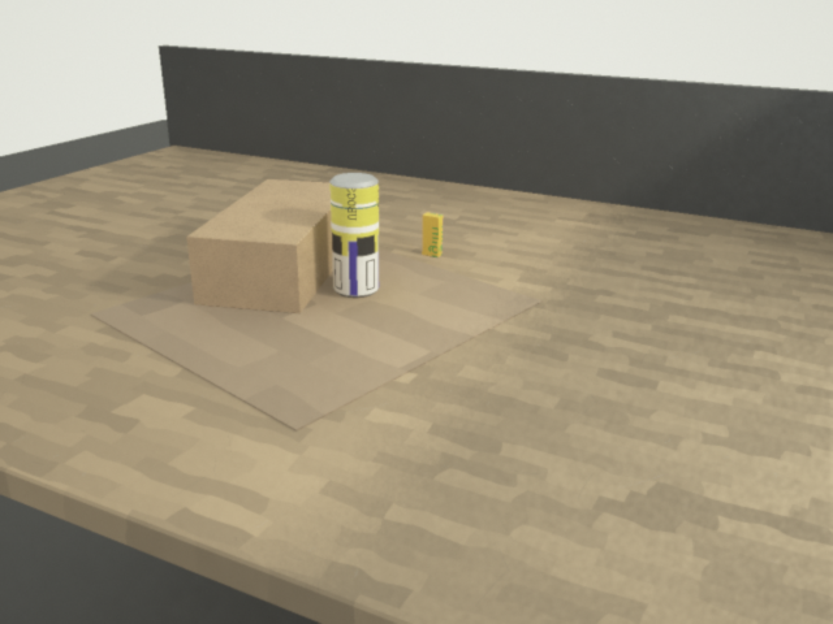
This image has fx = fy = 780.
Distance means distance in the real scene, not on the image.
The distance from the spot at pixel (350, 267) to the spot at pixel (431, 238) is 176 millimeters.
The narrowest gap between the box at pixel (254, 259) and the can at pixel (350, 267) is 17 millimeters.
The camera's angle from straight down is 66°.
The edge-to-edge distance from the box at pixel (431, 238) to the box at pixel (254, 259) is 98 millimeters.
